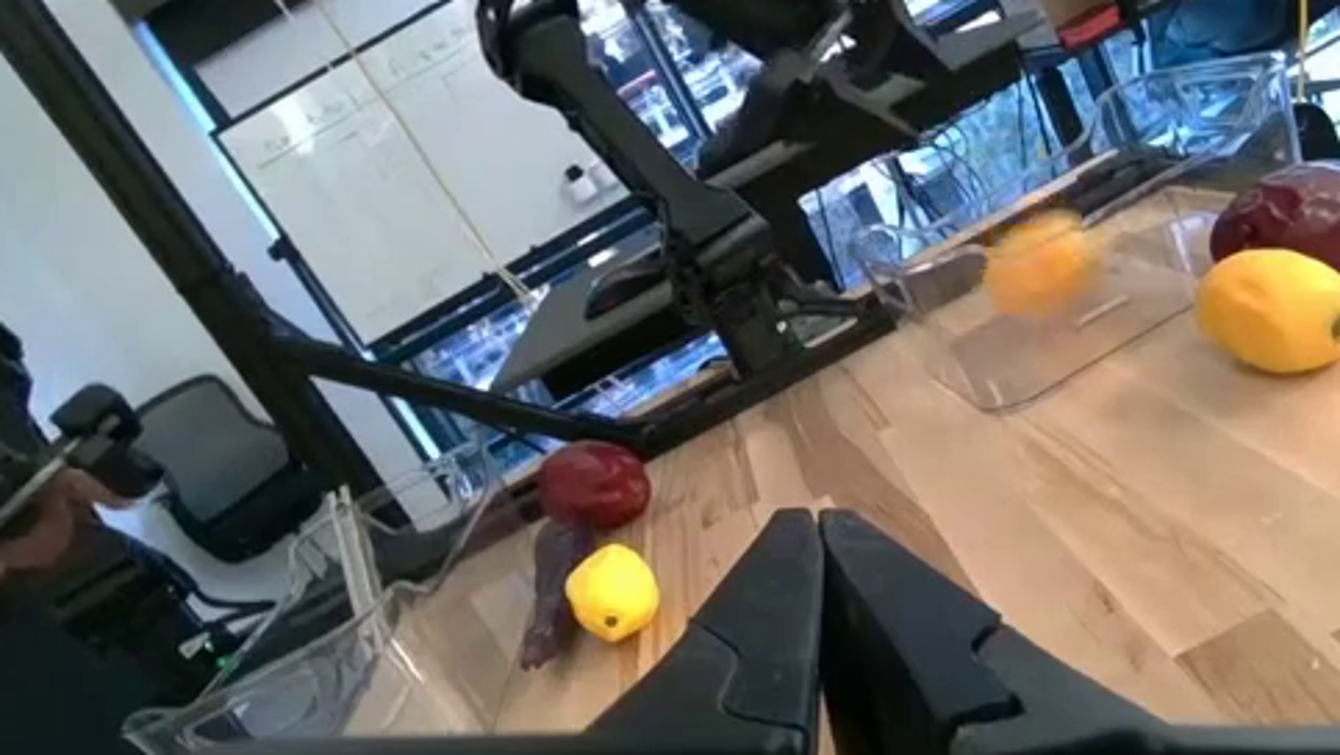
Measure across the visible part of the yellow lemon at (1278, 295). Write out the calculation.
Physical size ≈ 5.8 cm
Edge pixels: (1278, 251), (1278, 373)
Size in pixels = 373 − 251 = 122 px
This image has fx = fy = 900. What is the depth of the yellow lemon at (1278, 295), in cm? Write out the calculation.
Distance from the camera = focal length × physical size ÷ size in pixels = 900 × 5.8 ÷ 122 = 42.8 cm
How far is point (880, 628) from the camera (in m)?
0.076
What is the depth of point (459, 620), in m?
0.670
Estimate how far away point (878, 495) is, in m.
0.524
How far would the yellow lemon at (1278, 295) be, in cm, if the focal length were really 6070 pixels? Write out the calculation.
Distance from the camera = focal length × physical size ÷ size in pixels = 6070 × 5.8 ÷ 122 = 288.6 cm
